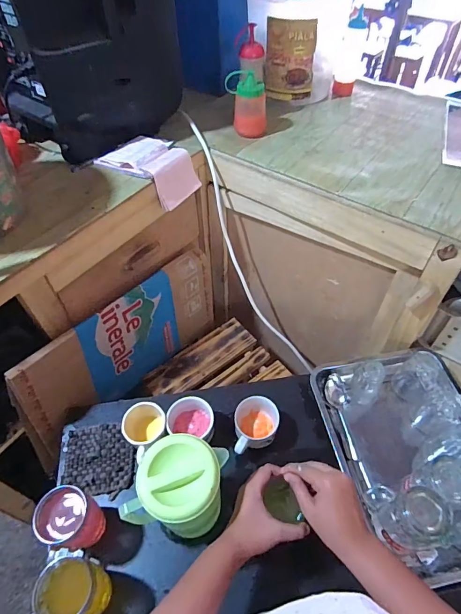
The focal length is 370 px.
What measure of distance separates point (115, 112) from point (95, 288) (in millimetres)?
367

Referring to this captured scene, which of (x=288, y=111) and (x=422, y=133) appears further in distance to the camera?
(x=288, y=111)

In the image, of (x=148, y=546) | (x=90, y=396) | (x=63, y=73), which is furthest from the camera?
(x=90, y=396)

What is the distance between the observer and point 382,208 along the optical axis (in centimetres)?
69.6

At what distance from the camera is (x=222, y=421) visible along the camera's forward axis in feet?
2.51

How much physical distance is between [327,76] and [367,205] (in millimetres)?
526

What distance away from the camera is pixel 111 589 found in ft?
1.91

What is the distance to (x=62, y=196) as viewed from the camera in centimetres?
74.4

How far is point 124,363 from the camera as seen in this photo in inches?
34.33

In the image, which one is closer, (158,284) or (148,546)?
(148,546)

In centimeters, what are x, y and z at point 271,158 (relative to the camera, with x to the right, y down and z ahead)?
(8.8, -32.3, 81.4)

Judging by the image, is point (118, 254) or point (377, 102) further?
point (377, 102)

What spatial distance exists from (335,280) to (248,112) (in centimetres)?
43.5

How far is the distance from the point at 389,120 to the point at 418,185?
286mm

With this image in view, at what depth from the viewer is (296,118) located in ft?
3.05

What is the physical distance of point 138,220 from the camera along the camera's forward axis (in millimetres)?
779

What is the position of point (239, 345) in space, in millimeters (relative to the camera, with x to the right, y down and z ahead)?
(24, 102, 1005)

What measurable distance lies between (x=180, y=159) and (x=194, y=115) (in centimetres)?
18.3

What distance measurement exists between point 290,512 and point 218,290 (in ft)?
2.31

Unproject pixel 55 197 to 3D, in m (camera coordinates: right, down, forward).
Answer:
(-0.346, -0.216, 0.740)

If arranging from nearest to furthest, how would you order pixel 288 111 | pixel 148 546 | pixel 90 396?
pixel 148 546
pixel 90 396
pixel 288 111

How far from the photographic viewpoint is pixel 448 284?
685mm

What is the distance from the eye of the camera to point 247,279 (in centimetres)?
106.3
